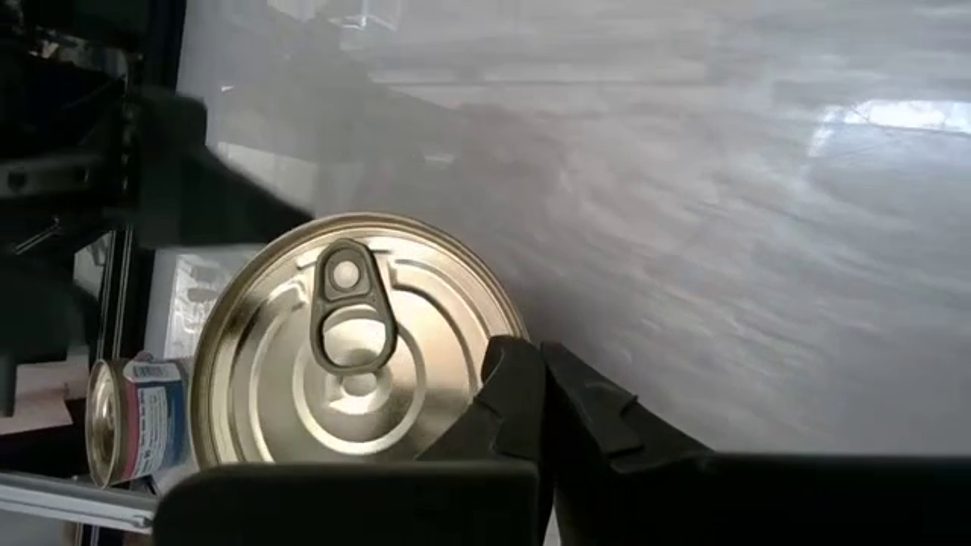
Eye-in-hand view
What move in the plane at right angles to the fingers makes the tool tip face the can near (355,319) head-on? Measure in cm. A rough figure will do. left by 5 centimetres, then up by 0 centimetres
